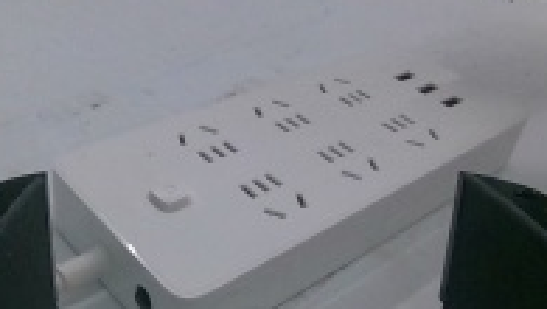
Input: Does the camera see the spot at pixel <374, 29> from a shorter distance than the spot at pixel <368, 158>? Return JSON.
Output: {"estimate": false}
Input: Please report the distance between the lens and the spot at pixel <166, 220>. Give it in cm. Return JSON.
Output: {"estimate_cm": 20.6}
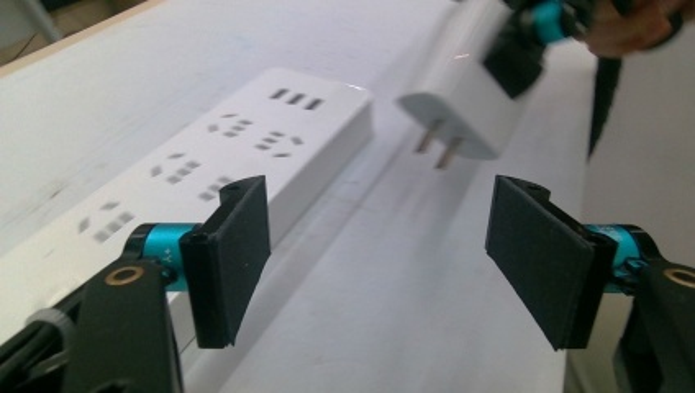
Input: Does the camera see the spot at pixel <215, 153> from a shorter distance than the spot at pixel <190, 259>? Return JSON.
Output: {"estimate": false}
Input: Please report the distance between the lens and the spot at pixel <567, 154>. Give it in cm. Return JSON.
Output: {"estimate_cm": 22.4}
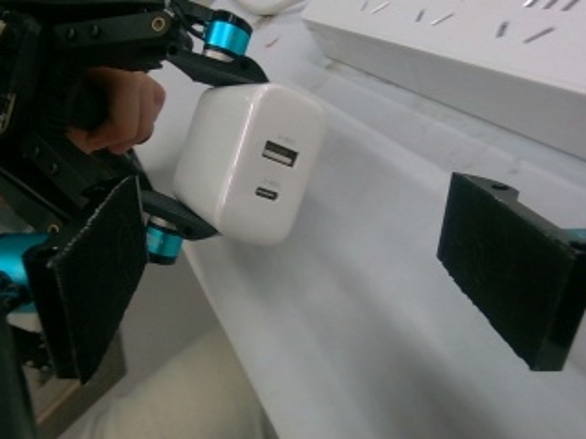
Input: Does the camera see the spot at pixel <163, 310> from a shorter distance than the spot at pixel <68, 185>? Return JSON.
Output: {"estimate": false}
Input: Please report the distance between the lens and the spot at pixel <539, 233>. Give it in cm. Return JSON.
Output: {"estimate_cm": 7.7}
